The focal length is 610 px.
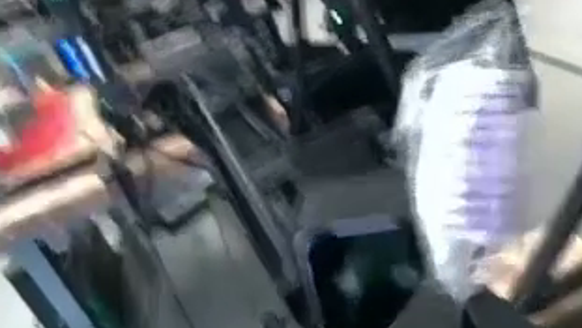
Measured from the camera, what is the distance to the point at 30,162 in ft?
5.433

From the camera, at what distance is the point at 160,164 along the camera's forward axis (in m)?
1.467

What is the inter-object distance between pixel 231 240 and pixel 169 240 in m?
0.299

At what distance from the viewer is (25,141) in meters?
1.752

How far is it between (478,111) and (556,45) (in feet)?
11.778

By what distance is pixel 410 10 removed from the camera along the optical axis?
2.051 meters

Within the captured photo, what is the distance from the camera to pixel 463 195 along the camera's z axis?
0.342 feet

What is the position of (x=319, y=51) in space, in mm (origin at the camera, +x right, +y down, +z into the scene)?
(84, -309, 1726)

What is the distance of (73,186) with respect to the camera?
1.467 metres

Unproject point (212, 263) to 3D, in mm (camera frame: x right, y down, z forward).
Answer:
(-289, 379, 2362)

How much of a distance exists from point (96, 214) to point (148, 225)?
1081 millimetres

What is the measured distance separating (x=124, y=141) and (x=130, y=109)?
0.080 meters

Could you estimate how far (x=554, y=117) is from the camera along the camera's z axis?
2730 millimetres

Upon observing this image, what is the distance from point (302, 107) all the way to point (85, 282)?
2.527 feet

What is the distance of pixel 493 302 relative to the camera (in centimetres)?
9.1

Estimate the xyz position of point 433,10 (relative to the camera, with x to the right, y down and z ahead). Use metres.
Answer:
(0.487, -0.523, 2.061)

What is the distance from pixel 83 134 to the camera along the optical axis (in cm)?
171.8
